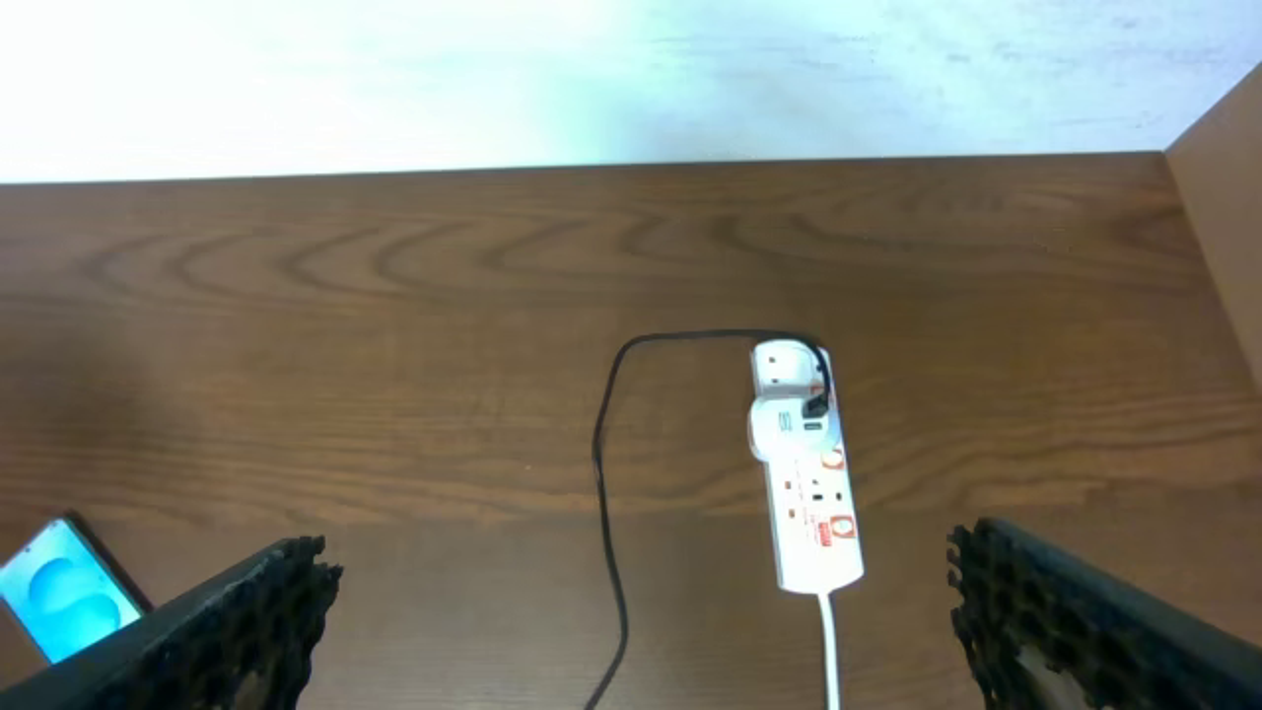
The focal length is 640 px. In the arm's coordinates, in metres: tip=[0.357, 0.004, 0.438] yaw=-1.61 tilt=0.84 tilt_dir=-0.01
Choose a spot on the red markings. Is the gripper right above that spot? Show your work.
Red markings: pixel (825, 527)
Going straight down, the gripper lands at: (639, 620)
Gap right in the image ≈ 0.146 m
Gap up in the image ≈ 0.070 m
Image right, in the arm's axes = (cos(yaw), sin(yaw)) = (cos(-1.61), sin(-1.61)) = (-0.039, -0.999)
Image up, in the arm's axes = (-sin(yaw), cos(yaw)) = (0.999, -0.039)
Move = gap right × image right + gap up × image up = 0.146 × (-0.039, -0.999) + 0.070 × (0.999, -0.039) = (0.064, -0.149) m
New position = tip + move = (0.357, 0.004) + (0.064, -0.149) = (0.421, -0.145) m
Length of the move = √(0.064² + (-0.149)²) = 0.162 m
Lined up (within 0.02 m)? 0.162 ≥ 0.02, so no
